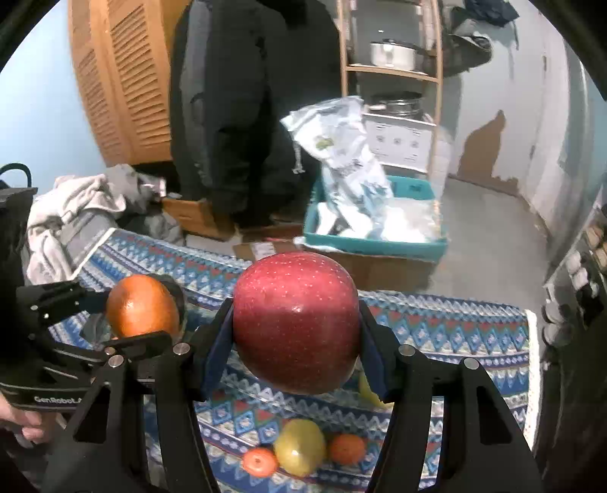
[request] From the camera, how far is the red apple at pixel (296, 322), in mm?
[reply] 89
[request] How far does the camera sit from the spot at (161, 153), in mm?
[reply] 774
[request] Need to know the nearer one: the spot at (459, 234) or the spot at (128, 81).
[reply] spot at (128, 81)
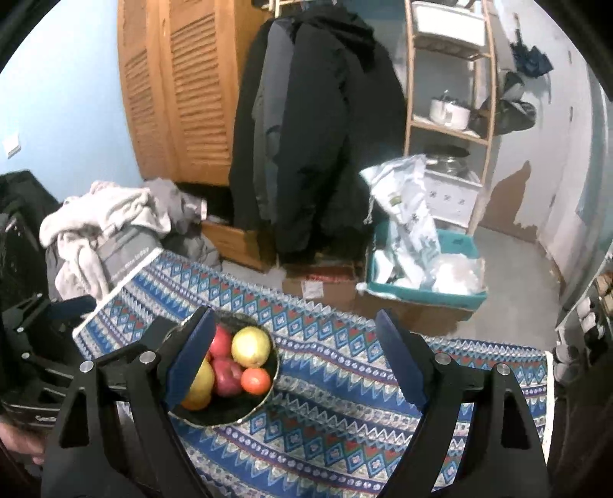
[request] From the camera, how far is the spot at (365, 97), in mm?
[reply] 517
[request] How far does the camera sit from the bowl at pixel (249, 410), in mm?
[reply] 290
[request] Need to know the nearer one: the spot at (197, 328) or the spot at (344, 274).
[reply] spot at (197, 328)
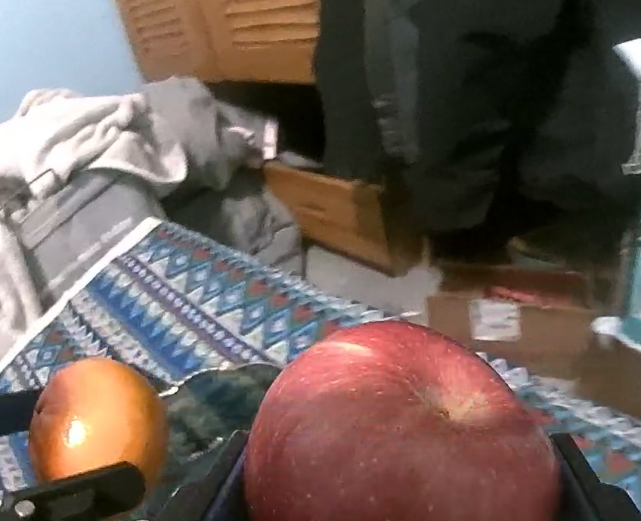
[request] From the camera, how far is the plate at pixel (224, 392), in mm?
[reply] 426
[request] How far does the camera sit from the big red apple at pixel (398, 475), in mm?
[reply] 71
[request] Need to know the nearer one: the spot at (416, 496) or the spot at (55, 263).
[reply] spot at (416, 496)
